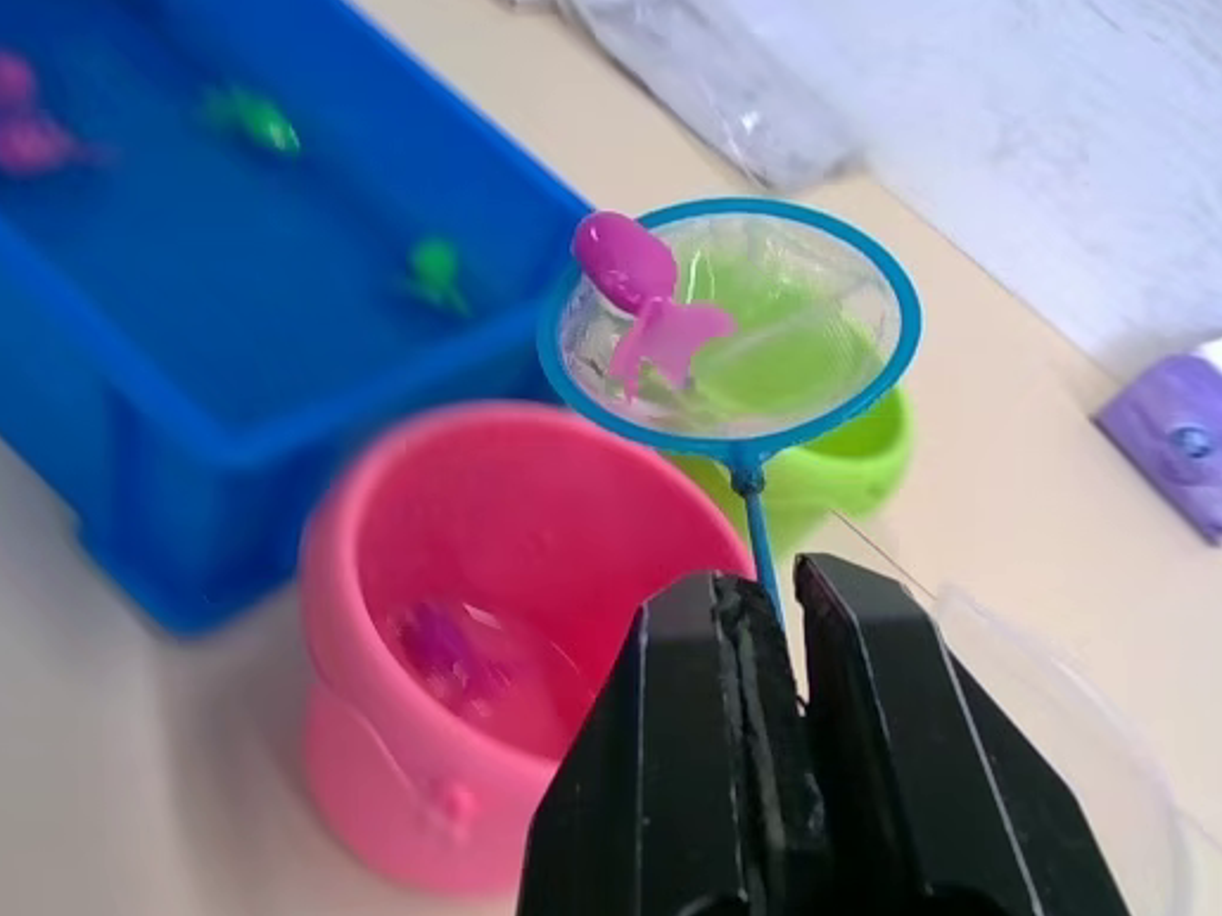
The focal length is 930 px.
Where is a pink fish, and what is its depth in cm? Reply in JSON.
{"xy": [632, 266], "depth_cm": 19.1}
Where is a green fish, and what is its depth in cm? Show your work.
Position in the image: (238, 110)
Endpoints: (208, 95), (297, 140)
Span in pixels = sqrt((297 - 208)^2 + (140 - 95)^2) = 100 px
True span ≈ 4.3 cm
Distance = focal length * true span / span in pixels = 930 * 4.3 / 100 = 40.0 cm
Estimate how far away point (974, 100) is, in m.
0.701
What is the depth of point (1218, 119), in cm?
64.0
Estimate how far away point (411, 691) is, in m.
0.182
